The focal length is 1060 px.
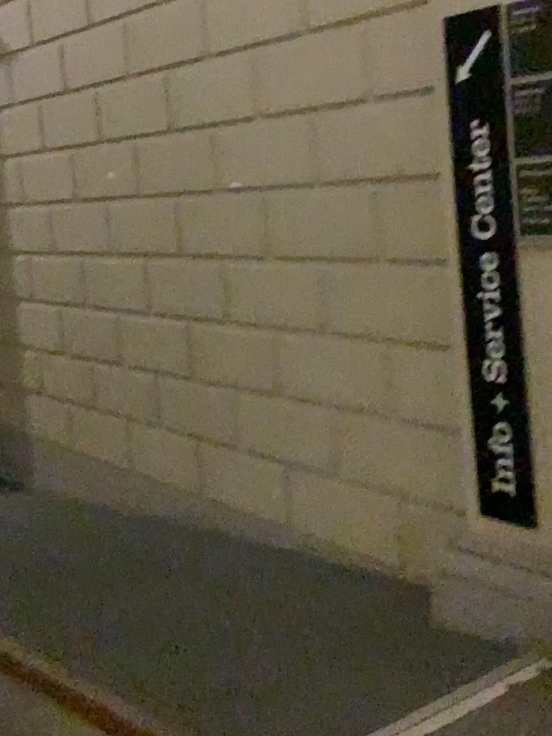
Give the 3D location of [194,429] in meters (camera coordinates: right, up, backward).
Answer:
(-0.37, -0.27, -4.83)

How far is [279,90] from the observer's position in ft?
13.0

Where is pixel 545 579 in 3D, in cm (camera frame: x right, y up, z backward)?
(75, -58, -308)

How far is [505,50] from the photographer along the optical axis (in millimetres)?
2892

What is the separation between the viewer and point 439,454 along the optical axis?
363 centimetres

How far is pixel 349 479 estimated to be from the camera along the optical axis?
13.2 ft

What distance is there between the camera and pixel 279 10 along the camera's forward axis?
3.87 m

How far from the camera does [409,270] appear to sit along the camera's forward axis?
3588 mm

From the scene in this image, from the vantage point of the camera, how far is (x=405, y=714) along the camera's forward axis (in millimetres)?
2853

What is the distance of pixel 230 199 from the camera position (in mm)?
4329

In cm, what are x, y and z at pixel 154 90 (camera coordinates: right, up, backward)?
(-54, 124, -463)

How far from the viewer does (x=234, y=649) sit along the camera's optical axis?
11.2 ft

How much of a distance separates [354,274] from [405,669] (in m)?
1.36

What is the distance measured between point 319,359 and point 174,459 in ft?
4.16

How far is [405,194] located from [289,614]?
1.46 meters
